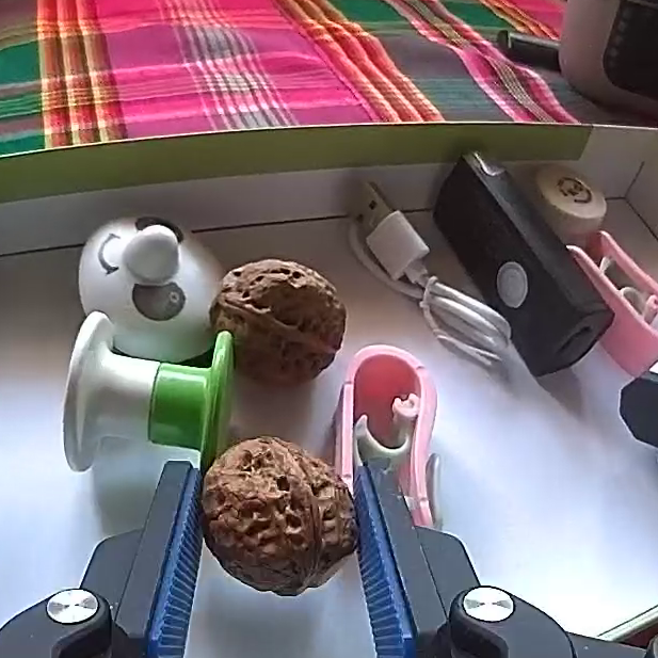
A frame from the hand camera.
- To find the pink clip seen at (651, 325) in the image after spotting the walnut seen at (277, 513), should I look left or right?
- right
- Which half of the photo should I crop off to keep the pink clip, left or right?
- left
- Does reaching the walnut with the camera take a longer move than reaching the pink clip?
- no
- Sorting by position in the frame with the lowest in the image listed first, which of the walnut or the pink clip comes first?
- the walnut
